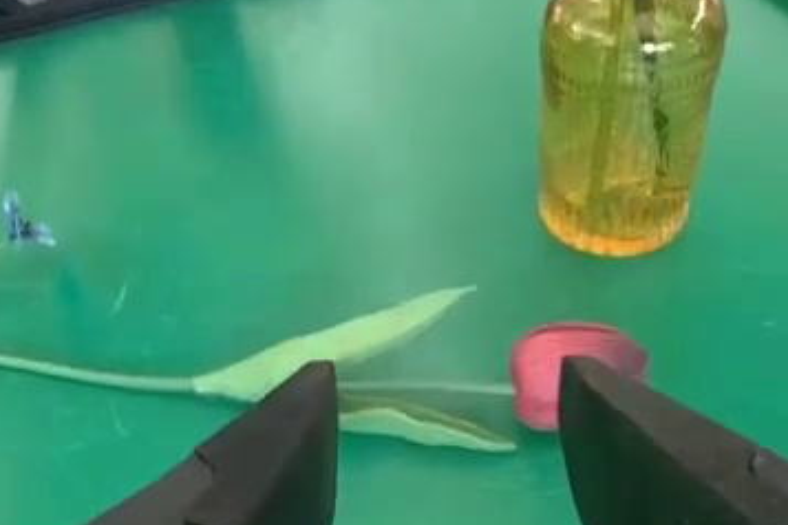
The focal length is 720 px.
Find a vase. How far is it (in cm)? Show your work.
Position in the image: (632, 91)
Opposite edges: (541, 51), (713, 88)
Apparent size = √((713 − 541)² + (88 − 51)²) = 176 px
True size ≈ 6.1 cm
Distance from the camera = focal length × true size / apparent size = 720 × 6.1 / 176 = 25.0 cm
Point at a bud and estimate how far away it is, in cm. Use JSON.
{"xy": [539, 362], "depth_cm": 23.2}
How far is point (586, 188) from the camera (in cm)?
27.7
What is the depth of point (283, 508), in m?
0.070
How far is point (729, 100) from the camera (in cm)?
36.3
